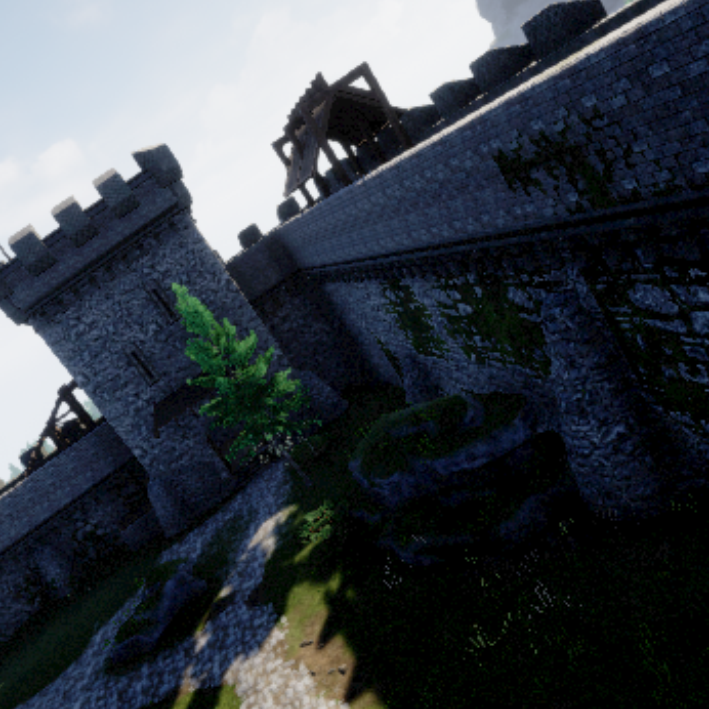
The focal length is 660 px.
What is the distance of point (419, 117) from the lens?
25.7 metres

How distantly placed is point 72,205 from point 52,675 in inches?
865

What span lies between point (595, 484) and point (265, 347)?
22.3 meters

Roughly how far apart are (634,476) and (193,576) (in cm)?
1951

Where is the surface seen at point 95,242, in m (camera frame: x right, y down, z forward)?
(-13.21, -5.60, 32.55)

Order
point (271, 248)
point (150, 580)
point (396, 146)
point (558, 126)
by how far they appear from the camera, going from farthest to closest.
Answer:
point (271, 248) → point (396, 146) → point (150, 580) → point (558, 126)

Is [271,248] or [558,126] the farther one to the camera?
[271,248]

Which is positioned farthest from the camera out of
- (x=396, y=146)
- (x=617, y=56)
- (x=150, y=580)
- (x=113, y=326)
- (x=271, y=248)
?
(x=271, y=248)

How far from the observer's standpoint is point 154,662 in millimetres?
22605

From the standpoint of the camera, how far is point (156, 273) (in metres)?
34.0

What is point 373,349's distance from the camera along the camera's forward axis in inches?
1447

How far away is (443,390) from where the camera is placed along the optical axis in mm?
29996

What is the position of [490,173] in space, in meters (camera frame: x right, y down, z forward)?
(2.83, -3.84, 14.86)

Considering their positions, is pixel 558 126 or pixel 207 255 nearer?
pixel 558 126

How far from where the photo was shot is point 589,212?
12.8 metres

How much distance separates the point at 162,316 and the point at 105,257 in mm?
4118

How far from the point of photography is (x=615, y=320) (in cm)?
1520

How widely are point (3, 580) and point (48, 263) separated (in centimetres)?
1940

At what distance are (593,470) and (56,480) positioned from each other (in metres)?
30.6

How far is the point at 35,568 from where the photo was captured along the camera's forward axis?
36688 millimetres

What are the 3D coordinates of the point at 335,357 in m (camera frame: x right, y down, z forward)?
(-1.39, 0.27, 40.23)

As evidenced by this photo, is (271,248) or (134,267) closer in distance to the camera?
(134,267)

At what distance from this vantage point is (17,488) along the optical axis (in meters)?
35.6
